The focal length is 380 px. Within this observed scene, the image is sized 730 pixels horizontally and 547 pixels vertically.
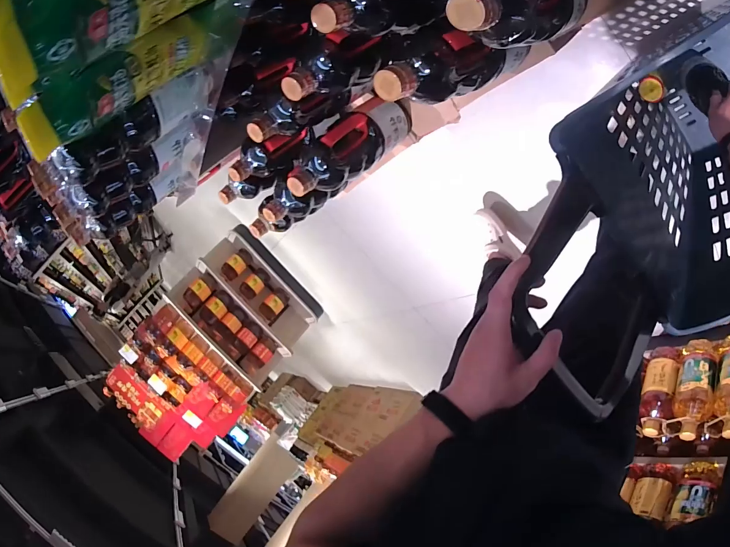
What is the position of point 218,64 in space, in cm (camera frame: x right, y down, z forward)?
(-18.2, -24.6, 37.6)

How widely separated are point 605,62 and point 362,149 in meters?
0.716

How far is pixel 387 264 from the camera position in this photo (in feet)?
6.234

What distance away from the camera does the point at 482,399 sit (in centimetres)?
33.9

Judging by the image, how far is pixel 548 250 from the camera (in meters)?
0.365

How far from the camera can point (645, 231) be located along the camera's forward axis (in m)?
0.451

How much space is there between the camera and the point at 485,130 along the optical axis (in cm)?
110.4

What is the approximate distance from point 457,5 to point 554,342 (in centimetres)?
31.2

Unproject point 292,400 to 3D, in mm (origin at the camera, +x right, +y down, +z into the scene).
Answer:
(-994, 1677, 4750)

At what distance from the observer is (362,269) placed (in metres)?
2.086

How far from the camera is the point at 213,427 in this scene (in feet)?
8.150

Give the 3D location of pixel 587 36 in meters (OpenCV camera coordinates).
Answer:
(0.543, -0.615, 0.693)

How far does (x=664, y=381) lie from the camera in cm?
95.0

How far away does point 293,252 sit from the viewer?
2.446 metres

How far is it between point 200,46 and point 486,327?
0.395m

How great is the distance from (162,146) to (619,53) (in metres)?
1.001

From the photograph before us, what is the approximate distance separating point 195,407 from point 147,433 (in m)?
0.538

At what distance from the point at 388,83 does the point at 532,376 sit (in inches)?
12.01
